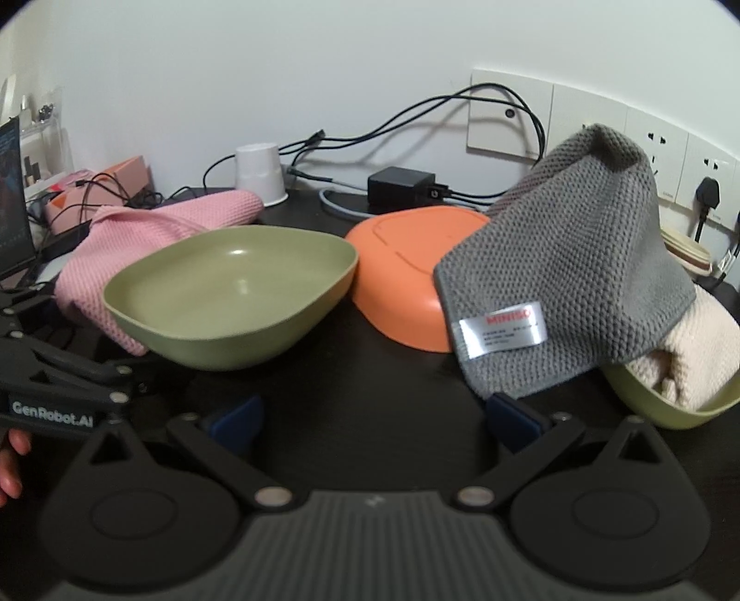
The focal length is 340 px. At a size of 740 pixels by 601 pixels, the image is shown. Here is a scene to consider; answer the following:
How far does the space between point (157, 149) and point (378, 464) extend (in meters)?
0.647

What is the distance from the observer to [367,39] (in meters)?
0.302

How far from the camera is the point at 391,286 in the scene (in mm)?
198

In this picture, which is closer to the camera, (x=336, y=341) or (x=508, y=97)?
(x=336, y=341)

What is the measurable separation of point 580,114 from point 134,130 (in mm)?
726

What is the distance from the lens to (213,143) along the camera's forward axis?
452mm

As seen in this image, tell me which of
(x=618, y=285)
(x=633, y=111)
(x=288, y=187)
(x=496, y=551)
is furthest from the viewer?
(x=288, y=187)

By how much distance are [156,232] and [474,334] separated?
0.248 meters

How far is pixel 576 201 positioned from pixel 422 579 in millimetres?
216

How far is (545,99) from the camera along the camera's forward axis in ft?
0.907

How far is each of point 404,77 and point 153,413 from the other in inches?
15.49

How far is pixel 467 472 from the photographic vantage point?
131mm

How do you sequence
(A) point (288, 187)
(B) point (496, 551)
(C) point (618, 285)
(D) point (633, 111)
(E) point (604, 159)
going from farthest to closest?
(A) point (288, 187)
(D) point (633, 111)
(E) point (604, 159)
(C) point (618, 285)
(B) point (496, 551)

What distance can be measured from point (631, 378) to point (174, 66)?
2.207ft

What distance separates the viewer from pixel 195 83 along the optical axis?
0.392m

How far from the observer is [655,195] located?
15.1cm

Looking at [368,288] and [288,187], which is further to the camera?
[288,187]

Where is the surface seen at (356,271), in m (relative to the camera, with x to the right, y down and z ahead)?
(-0.010, -0.028, 0.220)

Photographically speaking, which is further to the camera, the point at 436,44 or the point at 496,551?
the point at 436,44

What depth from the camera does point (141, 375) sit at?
14.0 cm

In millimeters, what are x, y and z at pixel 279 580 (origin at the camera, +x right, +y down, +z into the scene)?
(-13, 36, 35)

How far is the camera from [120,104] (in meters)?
0.447

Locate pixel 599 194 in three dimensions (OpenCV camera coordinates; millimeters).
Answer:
(141, -75, 171)
